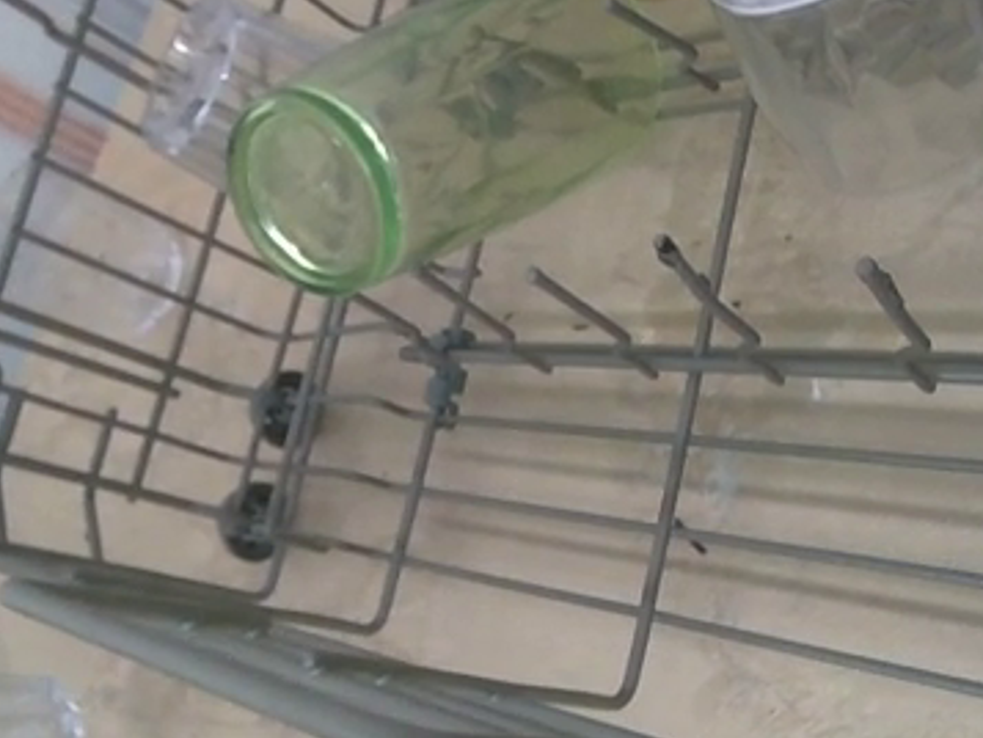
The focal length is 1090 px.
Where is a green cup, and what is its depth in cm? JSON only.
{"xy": [488, 100], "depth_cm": 31.5}
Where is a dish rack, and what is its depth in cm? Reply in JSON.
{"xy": [243, 494], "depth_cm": 49.9}
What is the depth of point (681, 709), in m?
0.344
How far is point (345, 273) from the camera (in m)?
0.310
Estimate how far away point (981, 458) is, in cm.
30.8
